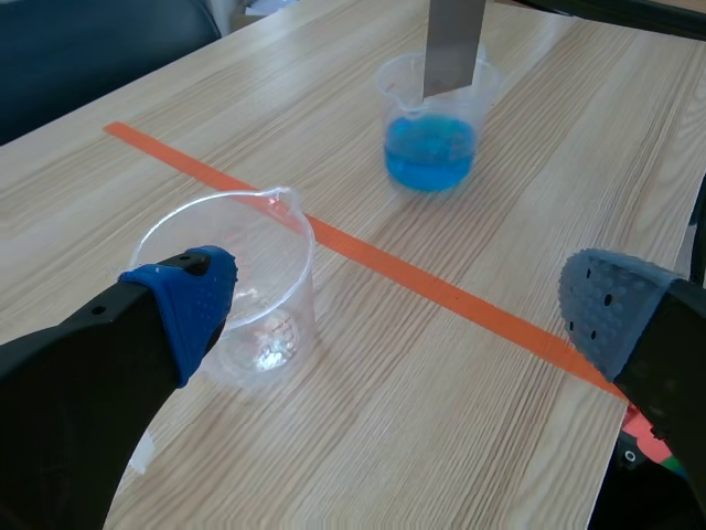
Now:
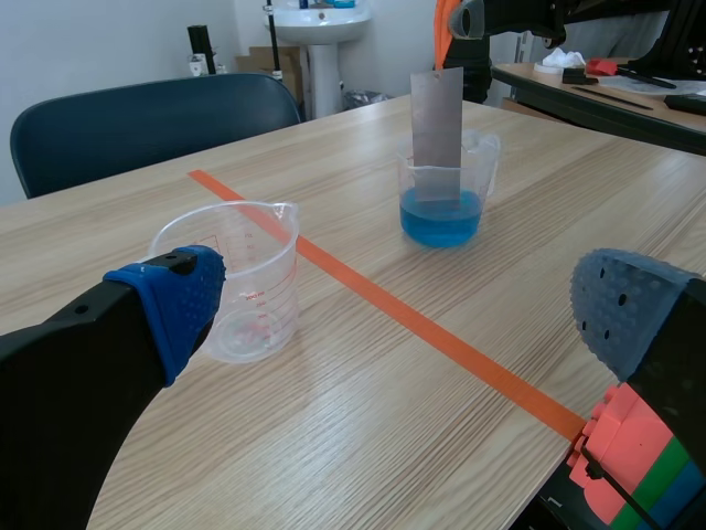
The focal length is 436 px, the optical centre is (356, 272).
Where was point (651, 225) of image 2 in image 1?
[639, 129]
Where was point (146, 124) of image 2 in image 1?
[22, 63]
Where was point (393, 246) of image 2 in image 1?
[384, 196]
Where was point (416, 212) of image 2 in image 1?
[409, 157]
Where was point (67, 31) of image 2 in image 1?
out of view
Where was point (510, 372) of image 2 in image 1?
[550, 333]
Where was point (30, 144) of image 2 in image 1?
out of view
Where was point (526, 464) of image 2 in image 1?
[594, 436]
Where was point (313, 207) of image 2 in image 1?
[276, 155]
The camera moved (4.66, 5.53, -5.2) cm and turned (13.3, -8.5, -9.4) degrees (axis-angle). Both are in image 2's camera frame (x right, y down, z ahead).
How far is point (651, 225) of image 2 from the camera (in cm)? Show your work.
Match in image 1: (639, 129)
Lens distortion: small
Corrected for the turn = (639, 129) rotated by (-13.3, 8.5, 9.4) degrees = (741, 281)
Disparity in x = 741 - 651 = 90 px
Pixels from centre = 741 - 356 = 385 px
Depth = (focal length * move right - pixels from centre * move ahead) / disparity = (436 * 4.66 - 385 * (-5.2)) / 90 = (2031.76 - (-2002)) / 90 = 4033.76 / 90 = 44.8 cm
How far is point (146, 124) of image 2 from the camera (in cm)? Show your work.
Match in image 1: (22, 63)
Lens distortion: small
Corrected for the turn = (22, 63) rotated by (-13.3, 8.5, 9.4) degrees = (160, 151)
Disparity in y = 151 - 124 = 27 px
Pixels from centre = 151 - 272 = -121 px
Depth = (focal length * move down - pixels from centre * move ahead) / disparity = (436 * 5.53 - (-121) * (-5.2)) / 27 = (2411.08 - 629.2) / 27 = 1781.88 / 27 = 66.0 cm
